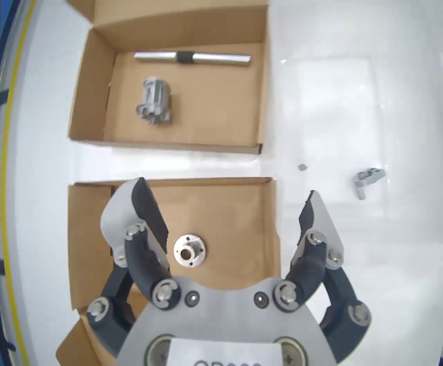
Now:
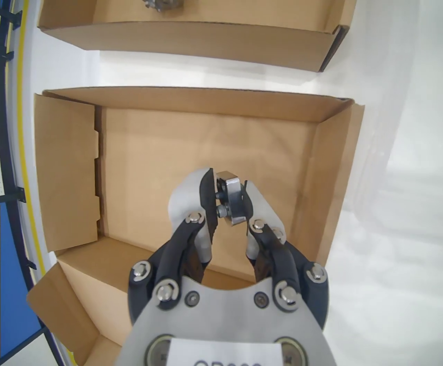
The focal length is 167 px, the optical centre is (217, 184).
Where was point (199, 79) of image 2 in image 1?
[185, 164]
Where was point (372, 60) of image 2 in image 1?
[288, 143]
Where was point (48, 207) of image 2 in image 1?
[76, 269]
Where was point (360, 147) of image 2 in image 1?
[292, 195]
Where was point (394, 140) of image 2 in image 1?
[312, 187]
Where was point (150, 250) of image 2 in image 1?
hidden
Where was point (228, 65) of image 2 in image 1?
[203, 154]
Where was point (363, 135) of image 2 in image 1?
[292, 187]
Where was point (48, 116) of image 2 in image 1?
[80, 199]
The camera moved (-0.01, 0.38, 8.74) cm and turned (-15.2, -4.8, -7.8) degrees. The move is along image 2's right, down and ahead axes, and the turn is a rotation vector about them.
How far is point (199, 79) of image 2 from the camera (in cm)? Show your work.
In image 1: (185, 164)
Lens distortion: small
With the camera's turn undone = (185, 164) rotated by (15.2, 4.8, 7.8) degrees = (204, 114)
Shift in y = 114 − 79 = 35 px
Pixels from centre = 114 − 184 = -70 px
Depth = (focal length × move down − pixels from centre × move ahead) ÷ shift = (167 × 0.38 − (-70) × 8.74) ÷ 35 = (63.46 − (-611.8)) ÷ 35 = 675.26 ÷ 35 = 19.3 cm
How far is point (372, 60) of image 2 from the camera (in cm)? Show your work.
In image 1: (288, 143)
Lens distortion: too large to triangulate
Depth ≈ 13.9 cm
